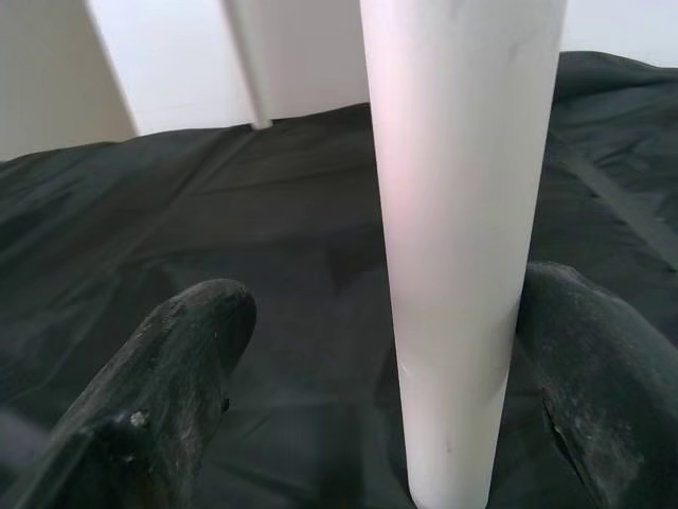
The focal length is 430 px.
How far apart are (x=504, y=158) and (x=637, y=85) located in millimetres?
407

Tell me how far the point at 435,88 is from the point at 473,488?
10.3cm

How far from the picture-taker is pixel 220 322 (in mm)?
81

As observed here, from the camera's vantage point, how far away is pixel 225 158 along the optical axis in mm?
497

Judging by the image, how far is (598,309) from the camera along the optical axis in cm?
7.3

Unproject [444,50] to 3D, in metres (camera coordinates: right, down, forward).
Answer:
(0.016, -0.029, 0.062)

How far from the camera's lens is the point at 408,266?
8.5 centimetres

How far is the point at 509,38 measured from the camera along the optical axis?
60 mm

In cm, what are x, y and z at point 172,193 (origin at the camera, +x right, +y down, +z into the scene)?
(-15.3, -5.2, 40.0)

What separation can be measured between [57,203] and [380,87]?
0.428m

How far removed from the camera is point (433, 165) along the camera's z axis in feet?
0.234

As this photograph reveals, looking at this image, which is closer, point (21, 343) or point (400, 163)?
point (400, 163)

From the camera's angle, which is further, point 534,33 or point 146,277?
point 146,277

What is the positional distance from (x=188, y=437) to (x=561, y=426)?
62mm

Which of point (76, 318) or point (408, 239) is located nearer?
point (408, 239)

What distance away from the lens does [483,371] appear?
0.093 meters

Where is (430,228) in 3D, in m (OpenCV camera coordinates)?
(0.017, -0.004, 0.077)

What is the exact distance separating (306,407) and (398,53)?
13.1cm

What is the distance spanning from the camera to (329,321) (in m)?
0.203

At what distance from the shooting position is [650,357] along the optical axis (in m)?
0.062
